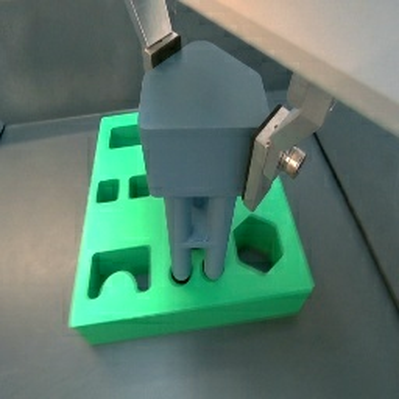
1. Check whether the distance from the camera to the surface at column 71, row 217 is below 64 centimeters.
yes
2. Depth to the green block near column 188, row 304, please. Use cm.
22.3 centimeters
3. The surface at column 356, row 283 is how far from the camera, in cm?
27.8 centimeters
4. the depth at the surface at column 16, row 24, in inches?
14.0 inches
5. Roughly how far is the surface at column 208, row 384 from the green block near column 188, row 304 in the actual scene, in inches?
2.6 inches
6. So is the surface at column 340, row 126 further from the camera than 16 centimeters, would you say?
yes
